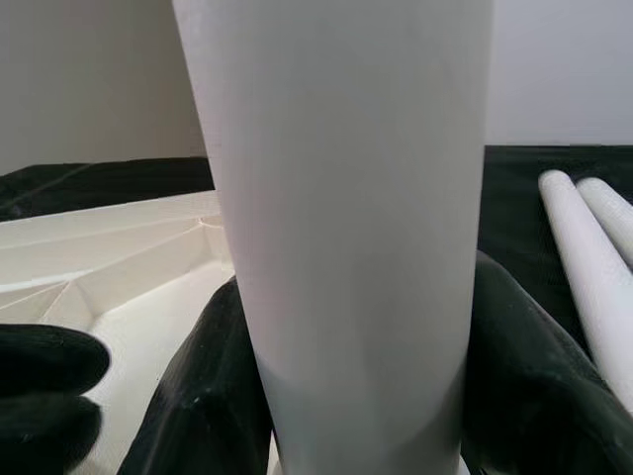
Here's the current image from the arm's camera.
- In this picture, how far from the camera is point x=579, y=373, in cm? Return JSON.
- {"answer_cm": 5.5}
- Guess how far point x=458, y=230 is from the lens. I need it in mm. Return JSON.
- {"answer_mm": 55}
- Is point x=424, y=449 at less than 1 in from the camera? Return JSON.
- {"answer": false}
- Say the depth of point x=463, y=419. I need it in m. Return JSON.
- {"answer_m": 0.065}
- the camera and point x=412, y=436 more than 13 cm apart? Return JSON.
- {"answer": false}
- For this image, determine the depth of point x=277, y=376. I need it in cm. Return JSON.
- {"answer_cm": 6.0}
